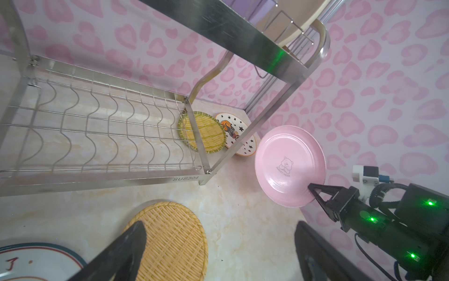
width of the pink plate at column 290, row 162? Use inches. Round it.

8 inches

